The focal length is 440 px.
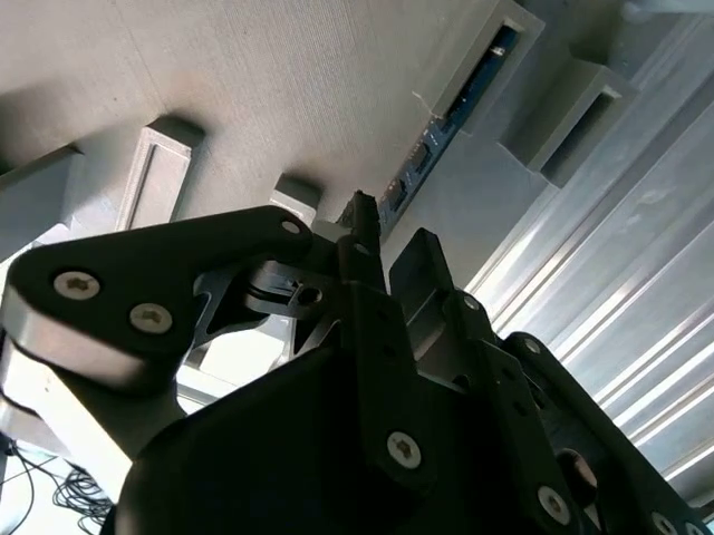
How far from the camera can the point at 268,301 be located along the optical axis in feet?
0.353

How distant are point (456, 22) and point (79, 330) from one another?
0.135 m

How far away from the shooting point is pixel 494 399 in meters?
0.084

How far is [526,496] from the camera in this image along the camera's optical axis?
6.6 centimetres

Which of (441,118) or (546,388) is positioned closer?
(546,388)

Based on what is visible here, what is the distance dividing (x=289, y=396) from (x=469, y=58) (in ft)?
0.340

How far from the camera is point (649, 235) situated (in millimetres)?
182

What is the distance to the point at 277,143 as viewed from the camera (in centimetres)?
15.9

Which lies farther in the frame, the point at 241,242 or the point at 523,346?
the point at 523,346

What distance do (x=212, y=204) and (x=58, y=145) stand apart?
5.9cm

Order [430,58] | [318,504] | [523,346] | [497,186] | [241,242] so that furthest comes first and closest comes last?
1. [497,186]
2. [430,58]
3. [523,346]
4. [241,242]
5. [318,504]

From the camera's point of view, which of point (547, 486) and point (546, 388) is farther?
point (546, 388)

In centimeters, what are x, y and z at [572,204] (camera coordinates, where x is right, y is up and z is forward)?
(8.6, 2.4, 17.5)

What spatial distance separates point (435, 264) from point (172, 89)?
10.7 centimetres

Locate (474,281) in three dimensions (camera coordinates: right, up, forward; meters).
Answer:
(0.052, -0.008, 0.194)

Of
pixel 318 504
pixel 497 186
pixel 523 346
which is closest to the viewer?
pixel 318 504

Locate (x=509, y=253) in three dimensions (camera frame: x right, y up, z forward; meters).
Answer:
(0.065, 0.004, 0.187)

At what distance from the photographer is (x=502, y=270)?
0.628 ft

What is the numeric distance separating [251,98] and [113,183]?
65mm

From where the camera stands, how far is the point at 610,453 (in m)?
0.092

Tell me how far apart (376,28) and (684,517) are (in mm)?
147

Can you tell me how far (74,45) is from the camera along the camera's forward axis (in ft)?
0.470

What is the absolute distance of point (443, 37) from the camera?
0.463 ft
